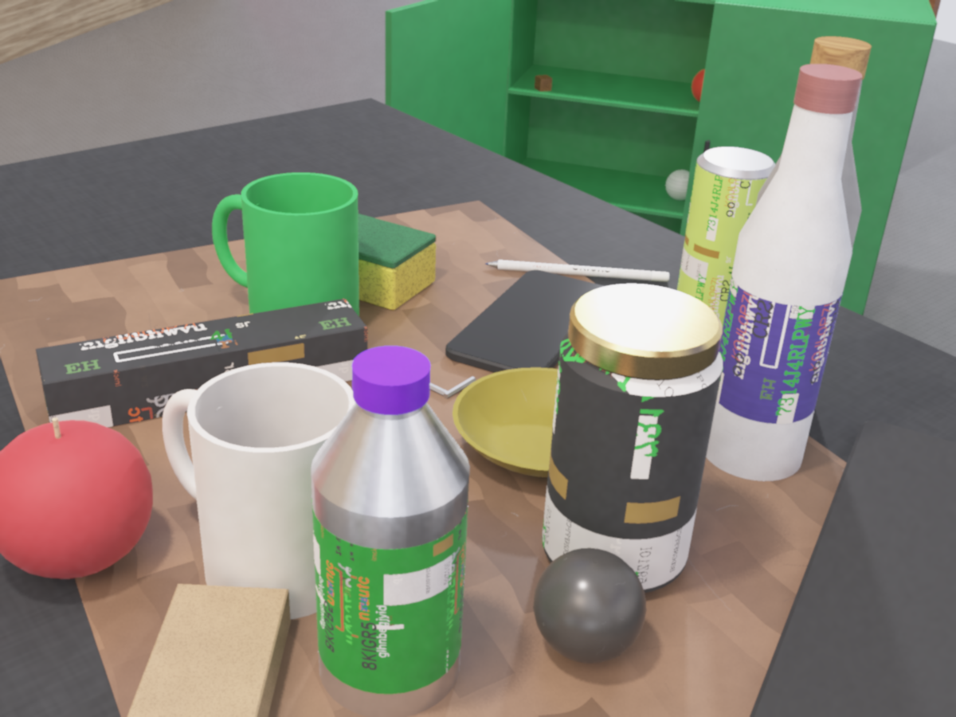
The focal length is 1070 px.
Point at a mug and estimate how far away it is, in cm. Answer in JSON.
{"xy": [253, 482], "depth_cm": 46.8}
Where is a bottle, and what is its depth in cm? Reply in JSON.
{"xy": [786, 288], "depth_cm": 56.3}
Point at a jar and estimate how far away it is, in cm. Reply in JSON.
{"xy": [632, 427], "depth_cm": 47.7}
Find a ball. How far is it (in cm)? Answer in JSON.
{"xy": [589, 605], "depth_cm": 46.5}
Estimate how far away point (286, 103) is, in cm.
363.6
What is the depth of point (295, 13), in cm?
480.8
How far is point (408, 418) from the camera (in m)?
0.409
